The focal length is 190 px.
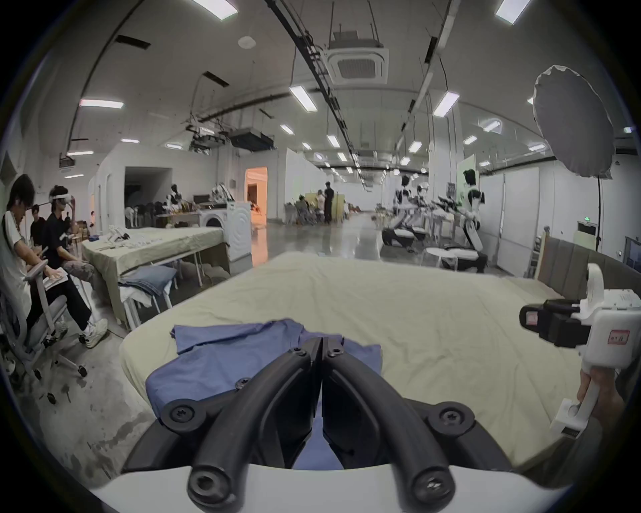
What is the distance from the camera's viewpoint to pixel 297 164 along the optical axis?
751.5 centimetres

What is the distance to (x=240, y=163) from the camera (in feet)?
23.45

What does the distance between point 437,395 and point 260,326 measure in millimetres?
447

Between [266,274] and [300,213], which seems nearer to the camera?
[266,274]

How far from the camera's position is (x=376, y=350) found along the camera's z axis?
0.39m

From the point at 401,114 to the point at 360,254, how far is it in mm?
6658

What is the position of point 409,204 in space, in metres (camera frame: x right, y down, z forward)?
(1.851, -1.100, 3.595)

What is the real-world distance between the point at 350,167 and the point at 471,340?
852.5 centimetres

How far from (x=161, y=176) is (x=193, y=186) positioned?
1.34m

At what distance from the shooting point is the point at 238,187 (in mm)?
7385

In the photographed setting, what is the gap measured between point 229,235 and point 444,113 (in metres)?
5.36

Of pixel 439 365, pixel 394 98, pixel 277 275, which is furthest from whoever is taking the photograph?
pixel 394 98

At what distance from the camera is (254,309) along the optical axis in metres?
0.57

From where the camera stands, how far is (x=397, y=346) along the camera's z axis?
0.41 metres

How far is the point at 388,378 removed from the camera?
0.32m

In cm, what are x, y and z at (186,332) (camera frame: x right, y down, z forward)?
(-34.2, 19.1, 38.0)

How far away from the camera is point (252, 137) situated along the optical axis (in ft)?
18.12

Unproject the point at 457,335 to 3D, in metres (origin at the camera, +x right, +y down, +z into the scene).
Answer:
(0.397, 0.227, 0.428)

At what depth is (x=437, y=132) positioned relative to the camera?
15.022 ft

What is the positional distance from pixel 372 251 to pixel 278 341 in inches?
130.99

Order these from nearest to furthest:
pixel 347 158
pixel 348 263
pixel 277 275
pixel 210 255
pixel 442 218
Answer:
1. pixel 277 275
2. pixel 348 263
3. pixel 210 255
4. pixel 442 218
5. pixel 347 158

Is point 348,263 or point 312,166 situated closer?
point 348,263

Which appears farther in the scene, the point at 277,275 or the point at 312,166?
the point at 312,166
